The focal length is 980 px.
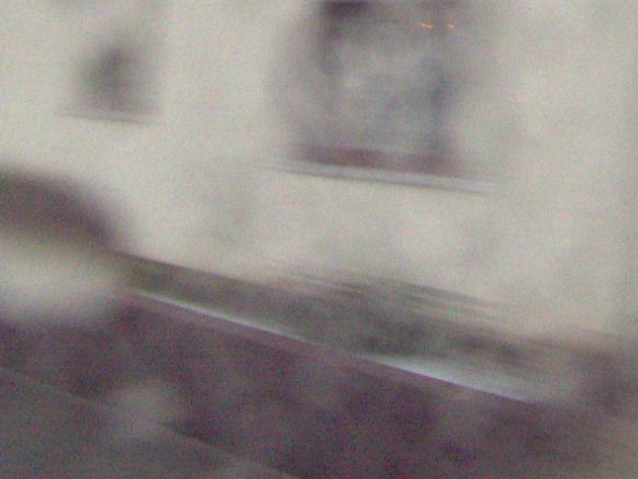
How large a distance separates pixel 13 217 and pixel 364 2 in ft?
11.3

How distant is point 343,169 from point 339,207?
9.8 inches

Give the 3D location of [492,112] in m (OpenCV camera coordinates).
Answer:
(1.03, -0.73, 5.73)

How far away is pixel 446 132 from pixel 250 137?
1.40 meters

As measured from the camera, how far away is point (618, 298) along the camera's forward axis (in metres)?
5.34

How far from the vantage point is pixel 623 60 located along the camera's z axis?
527cm

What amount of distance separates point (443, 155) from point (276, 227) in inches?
49.9

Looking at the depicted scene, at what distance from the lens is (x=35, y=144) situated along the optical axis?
7902 millimetres

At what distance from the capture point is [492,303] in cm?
574

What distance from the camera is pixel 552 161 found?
5.53 metres

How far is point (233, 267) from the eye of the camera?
6.81 metres

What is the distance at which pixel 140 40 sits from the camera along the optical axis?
8117mm

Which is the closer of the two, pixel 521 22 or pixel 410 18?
pixel 521 22

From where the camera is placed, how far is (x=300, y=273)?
6534 mm

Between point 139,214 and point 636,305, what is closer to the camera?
point 636,305

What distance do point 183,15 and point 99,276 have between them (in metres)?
2.23

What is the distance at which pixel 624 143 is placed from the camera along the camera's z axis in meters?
5.28

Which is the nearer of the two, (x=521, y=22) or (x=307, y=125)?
(x=521, y=22)

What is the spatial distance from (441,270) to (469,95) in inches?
41.8

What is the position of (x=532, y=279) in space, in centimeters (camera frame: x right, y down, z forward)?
(124, 22, 563)

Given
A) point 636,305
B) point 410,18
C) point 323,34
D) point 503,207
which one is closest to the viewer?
point 636,305

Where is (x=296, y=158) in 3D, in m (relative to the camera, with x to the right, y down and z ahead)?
(-0.15, -0.54, 6.65)

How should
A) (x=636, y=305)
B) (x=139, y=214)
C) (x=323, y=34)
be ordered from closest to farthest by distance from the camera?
(x=636, y=305)
(x=323, y=34)
(x=139, y=214)
